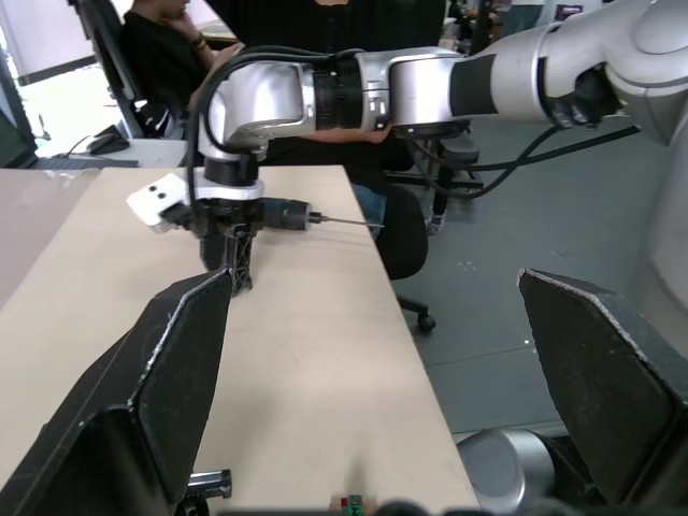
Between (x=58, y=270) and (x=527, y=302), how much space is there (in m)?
0.496

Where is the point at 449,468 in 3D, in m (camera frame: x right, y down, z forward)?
(0.076, 0.149, 0.297)

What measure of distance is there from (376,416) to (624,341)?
287 mm

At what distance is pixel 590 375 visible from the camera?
0.073 meters

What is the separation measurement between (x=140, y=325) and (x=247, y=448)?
0.268 meters

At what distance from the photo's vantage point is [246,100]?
1.100 feet

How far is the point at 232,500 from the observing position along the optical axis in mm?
275

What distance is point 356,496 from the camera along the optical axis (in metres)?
0.271

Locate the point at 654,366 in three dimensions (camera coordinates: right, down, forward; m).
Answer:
(0.046, 0.016, 0.062)

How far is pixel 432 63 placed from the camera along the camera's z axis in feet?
1.107

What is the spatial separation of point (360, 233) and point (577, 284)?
46.0 cm

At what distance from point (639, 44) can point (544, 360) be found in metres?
0.241

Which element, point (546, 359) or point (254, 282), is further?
point (254, 282)

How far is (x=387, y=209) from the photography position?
101.8 cm

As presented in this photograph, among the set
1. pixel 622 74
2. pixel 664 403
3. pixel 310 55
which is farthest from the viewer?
pixel 310 55

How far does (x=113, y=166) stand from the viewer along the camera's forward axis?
96.4 cm

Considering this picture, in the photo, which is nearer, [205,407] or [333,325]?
[205,407]

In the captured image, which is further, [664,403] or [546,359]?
[546,359]

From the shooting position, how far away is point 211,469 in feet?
0.952

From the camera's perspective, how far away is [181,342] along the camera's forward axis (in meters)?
0.071

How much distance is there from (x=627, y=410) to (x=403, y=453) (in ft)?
0.879

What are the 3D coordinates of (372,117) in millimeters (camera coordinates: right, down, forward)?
(25, -119, 358)

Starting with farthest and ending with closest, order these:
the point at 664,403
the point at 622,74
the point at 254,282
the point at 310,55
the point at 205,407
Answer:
the point at 254,282 → the point at 310,55 → the point at 622,74 → the point at 205,407 → the point at 664,403
